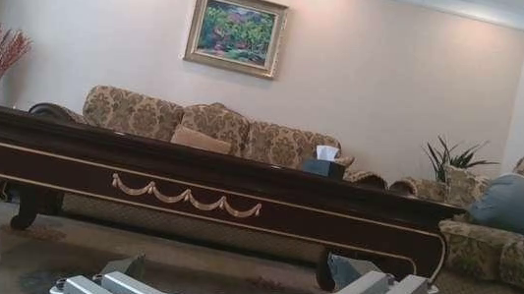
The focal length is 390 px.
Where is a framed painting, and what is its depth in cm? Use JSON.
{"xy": [236, 32], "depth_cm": 335.6}
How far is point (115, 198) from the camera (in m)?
1.164
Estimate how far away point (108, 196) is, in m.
1.160
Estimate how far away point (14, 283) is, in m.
1.161
